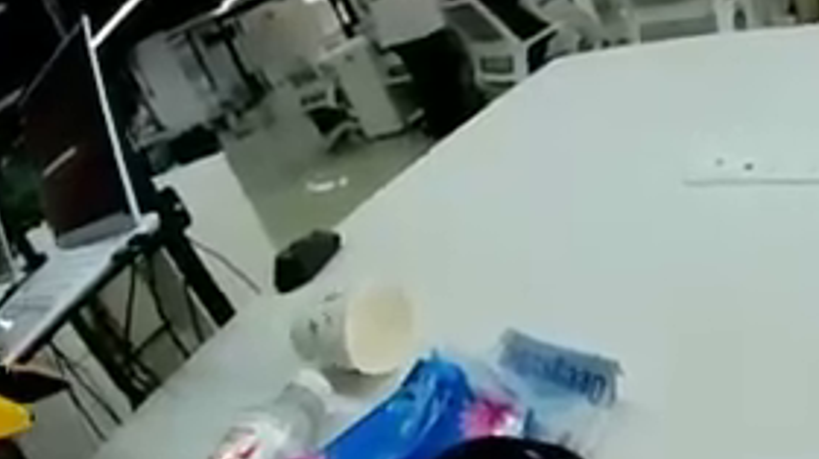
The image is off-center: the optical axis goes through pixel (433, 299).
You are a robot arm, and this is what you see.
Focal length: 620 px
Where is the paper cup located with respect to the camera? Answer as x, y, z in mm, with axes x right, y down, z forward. (-76, 4, 442)
